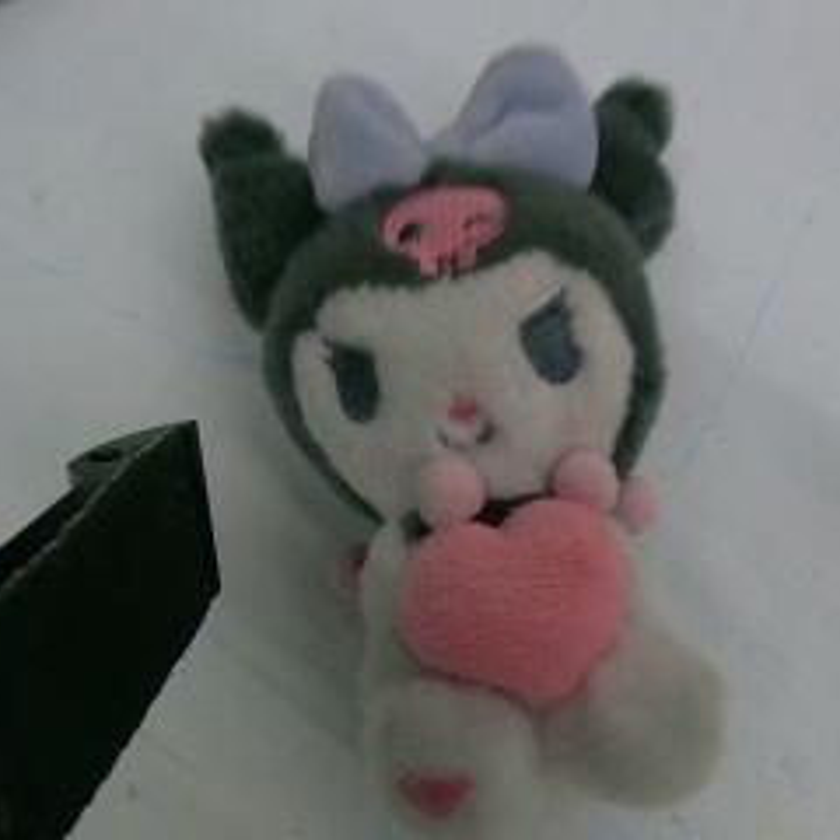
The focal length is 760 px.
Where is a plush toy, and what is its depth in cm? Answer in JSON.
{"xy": [435, 257], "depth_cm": 10.8}
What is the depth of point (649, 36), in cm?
18.3
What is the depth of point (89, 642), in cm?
6.9
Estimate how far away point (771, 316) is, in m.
0.165
